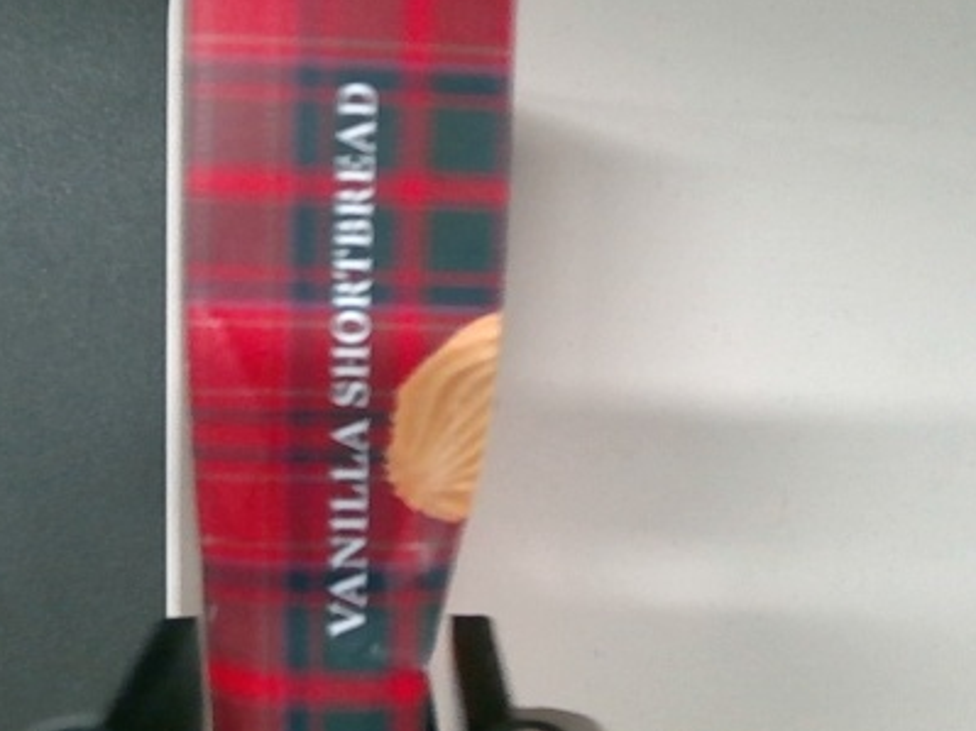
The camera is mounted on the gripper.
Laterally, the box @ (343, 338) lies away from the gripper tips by 7 millimetres to the right.
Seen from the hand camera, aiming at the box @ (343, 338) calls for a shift up.
